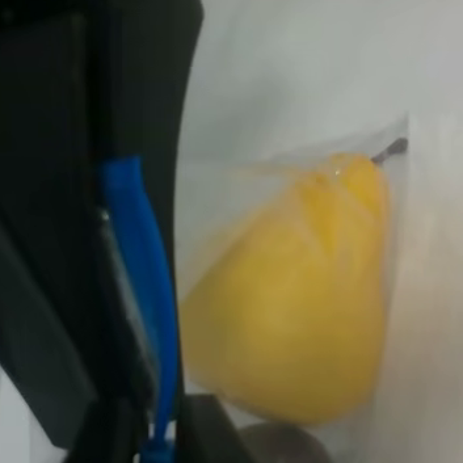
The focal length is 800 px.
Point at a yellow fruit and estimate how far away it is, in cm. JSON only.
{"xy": [298, 295], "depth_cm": 22.8}
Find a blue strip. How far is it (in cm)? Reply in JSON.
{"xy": [140, 269], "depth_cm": 11.8}
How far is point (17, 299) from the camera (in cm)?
12.4
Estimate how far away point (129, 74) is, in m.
0.112
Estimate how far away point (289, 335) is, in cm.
23.1
